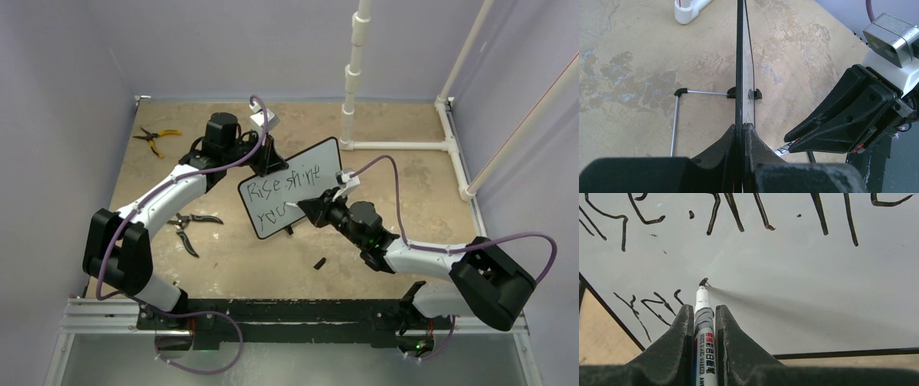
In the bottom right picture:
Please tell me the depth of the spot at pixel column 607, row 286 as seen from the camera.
about 8.4 inches
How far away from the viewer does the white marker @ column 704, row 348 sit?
about 4.4 inches
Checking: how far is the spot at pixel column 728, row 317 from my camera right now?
about 5.3 inches
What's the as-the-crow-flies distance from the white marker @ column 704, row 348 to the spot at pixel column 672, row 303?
about 4.5 inches
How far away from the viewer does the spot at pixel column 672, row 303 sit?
about 8.5 inches
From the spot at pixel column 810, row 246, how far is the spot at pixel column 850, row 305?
about 2.0 inches
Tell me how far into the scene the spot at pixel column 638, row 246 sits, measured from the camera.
about 7.3 inches
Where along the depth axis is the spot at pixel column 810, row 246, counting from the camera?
about 6.6 inches
